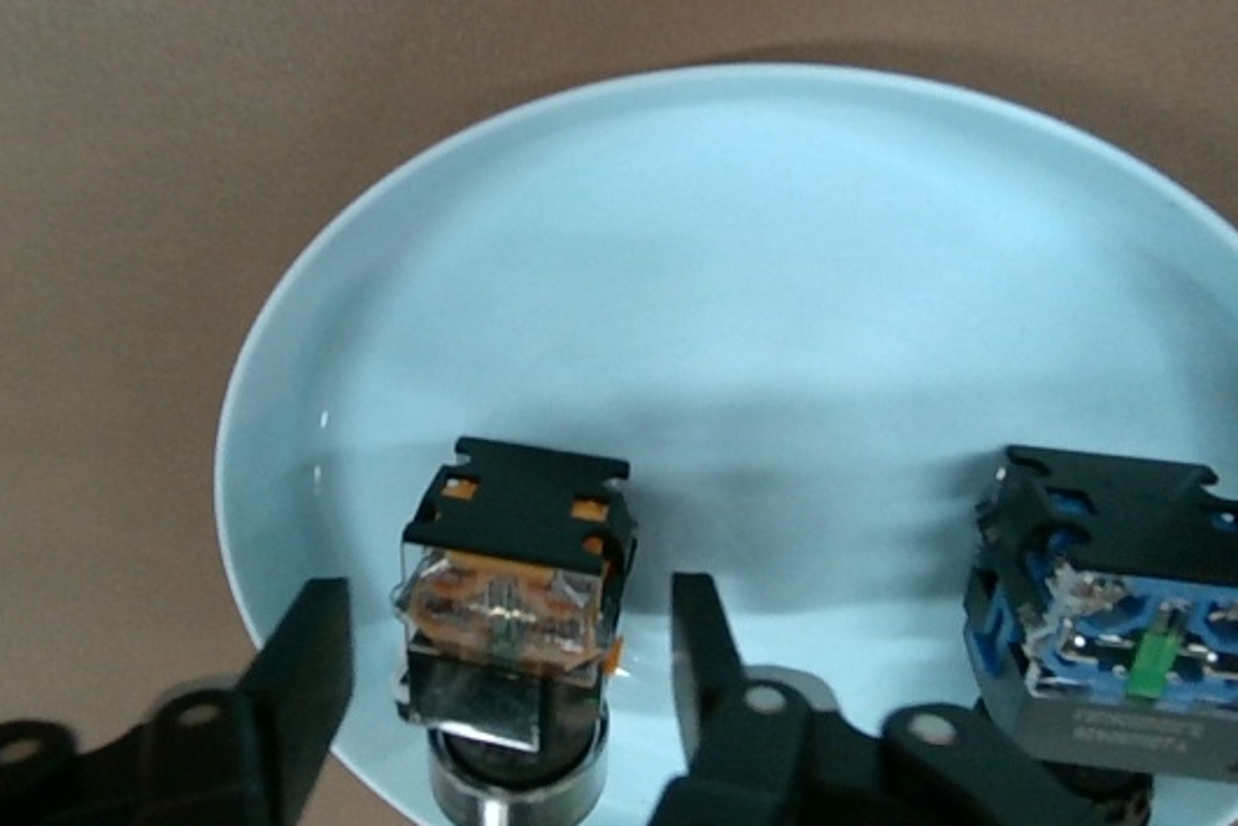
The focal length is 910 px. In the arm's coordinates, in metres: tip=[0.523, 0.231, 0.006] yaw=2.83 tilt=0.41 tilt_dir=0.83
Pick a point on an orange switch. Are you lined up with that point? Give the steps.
Orange switch: pixel (513, 601)
Going straight down, the gripper lands at: (513, 620)
Error right in the image ≈ 0.004 m
Error up in the image ≈ 0.020 m
Image right, in the arm's axes = (cos(yaw), sin(yaw)) = (cos(2.83), sin(2.83)) = (-0.952, 0.307)
Image up, in the arm's axes = (-sin(yaw), cos(yaw)) = (-0.307, -0.952)
Move = error right · image right + error up · image up = 0.004 · (-0.952, 0.307) + 0.020 · (-0.307, -0.952) = (-0.010, -0.018) m
Target = tip + move = (0.523, 0.231) + (-0.010, -0.018) = (0.513, 0.213) m
Distance to move = √((-0.010)² + (-0.018)²) = 0.021 m
Lined up (within 0.02 m)? 0.021 ≥ 0.02, so no
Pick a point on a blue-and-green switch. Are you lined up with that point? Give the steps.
Blue-and-green switch: pixel (1134, 645)
Going straight down, the gripper lands at: (513, 620)
Error right in the image ≈ 0.094 m
Error up in the image ≈ 0.023 m, after correcting for the viewing angle (in raw pixels, the point is below the landing spot)
Image right, in the arm's axes = (cos(yaw), sin(yaw)) = (cos(2.83), sin(2.83)) = (-0.952, 0.307)
Image up, in the arm's axes = (-sin(yaw), cos(yaw)) = (-0.307, -0.952)
Move = error right · image right + error up · image up = 0.094 · (-0.952, 0.307) + 0.023 · (-0.307, -0.952) = (-0.097, 0.007) m
Target = tip + move = (0.523, 0.231) + (-0.097, 0.007) = (0.426, 0.238) m
Distance to move = √((-0.097)² + 0.007²) = 0.097 m
Lined up (within 0.02 m)? 0.097 ≥ 0.02, so no
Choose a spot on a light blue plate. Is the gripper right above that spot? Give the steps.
Light blue plate: pixel (797, 273)
Going straight down, the gripper lands at: (513, 620)
Error right in the image ≈ 0.045 m
Error up in the image ≈ 0.066 m
Image right, in the arm's axes = (cos(yaw), sin(yaw)) = (cos(2.83), sin(2.83)) = (-0.952, 0.307)
Image up, in the arm's axes = (-sin(yaw), cos(yaw)) = (-0.307, -0.952)
Move = error right · image right + error up · image up = 0.045 · (-0.952, 0.307) + 0.066 · (-0.307, -0.952) = (-0.063, -0.049) m
Target = tip + move = (0.523, 0.231) + (-0.063, -0.049) = (0.460, 0.182) m
Distance to move = √((-0.063)² + (-0.049)²) = 0.080 m
Lined up (within 0.02 m)? 0.080 ≥ 0.02, so no
